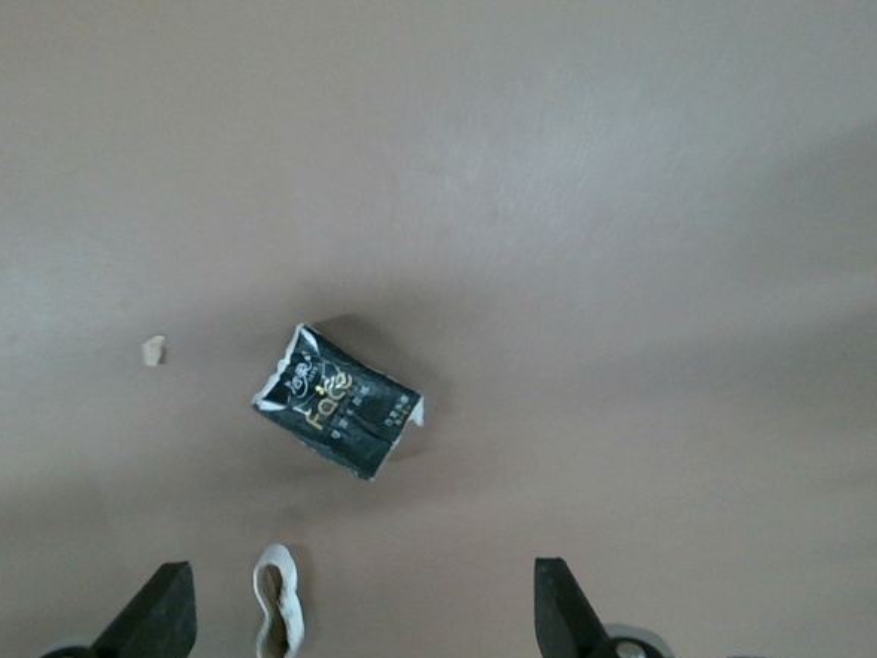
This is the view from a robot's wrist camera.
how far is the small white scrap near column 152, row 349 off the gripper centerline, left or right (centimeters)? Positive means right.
-12.8
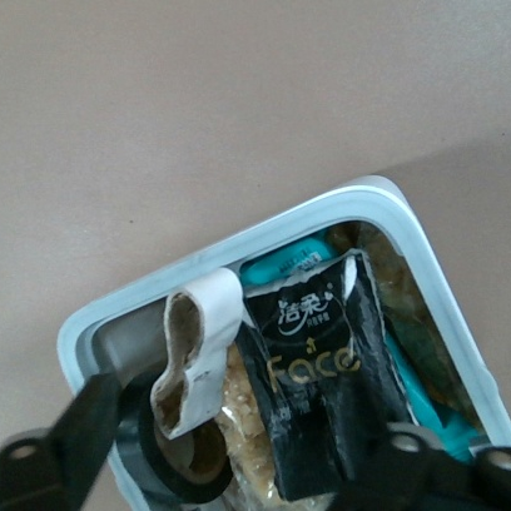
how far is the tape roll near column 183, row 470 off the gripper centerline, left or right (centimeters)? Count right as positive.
-1.9
